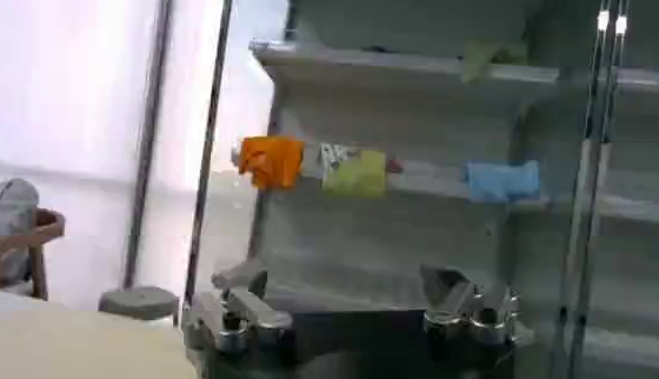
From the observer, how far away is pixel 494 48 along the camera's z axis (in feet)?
3.470

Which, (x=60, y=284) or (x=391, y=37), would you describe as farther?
(x=60, y=284)

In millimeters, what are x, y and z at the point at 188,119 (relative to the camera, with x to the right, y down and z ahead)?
(-661, -328, 1849)

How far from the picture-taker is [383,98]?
1.440 metres

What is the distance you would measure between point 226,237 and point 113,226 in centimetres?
62.7

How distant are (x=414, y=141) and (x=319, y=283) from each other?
2.070 feet

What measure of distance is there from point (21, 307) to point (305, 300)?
64.0 centimetres

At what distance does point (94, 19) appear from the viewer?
197.3 centimetres

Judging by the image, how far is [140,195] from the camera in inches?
74.22

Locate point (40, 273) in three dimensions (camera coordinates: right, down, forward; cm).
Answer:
(-111.7, 32.5, 150.9)

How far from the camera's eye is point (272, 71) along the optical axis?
134.6 centimetres

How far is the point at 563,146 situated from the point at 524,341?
53.4cm

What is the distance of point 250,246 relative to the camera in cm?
152.2

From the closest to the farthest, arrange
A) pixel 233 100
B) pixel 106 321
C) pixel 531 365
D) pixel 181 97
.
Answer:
pixel 106 321 < pixel 531 365 < pixel 233 100 < pixel 181 97

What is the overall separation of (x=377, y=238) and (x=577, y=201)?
695 mm

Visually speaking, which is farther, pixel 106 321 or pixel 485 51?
pixel 485 51

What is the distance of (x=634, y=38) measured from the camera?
108.6 centimetres

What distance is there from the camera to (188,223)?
1.832 m

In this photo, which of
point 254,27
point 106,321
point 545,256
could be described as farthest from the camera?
point 254,27

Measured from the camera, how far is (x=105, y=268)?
193.9 centimetres

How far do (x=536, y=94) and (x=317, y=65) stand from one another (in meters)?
0.666

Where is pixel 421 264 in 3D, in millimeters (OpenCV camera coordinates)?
(337, 272, 1410)
